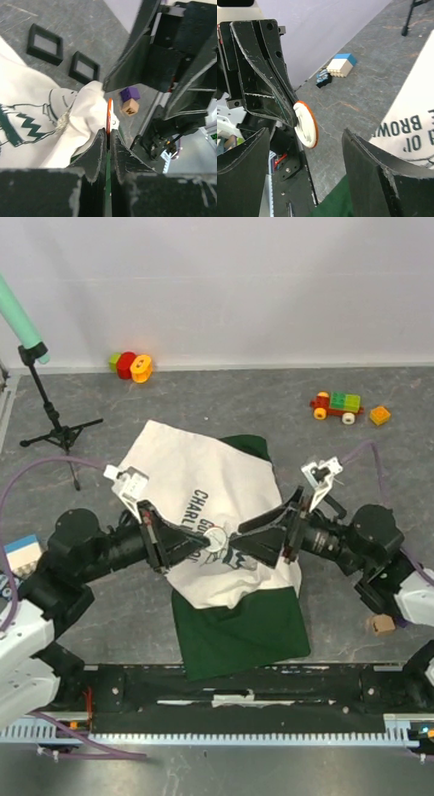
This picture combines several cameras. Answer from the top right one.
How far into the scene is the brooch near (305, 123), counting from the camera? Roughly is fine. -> 17 cm
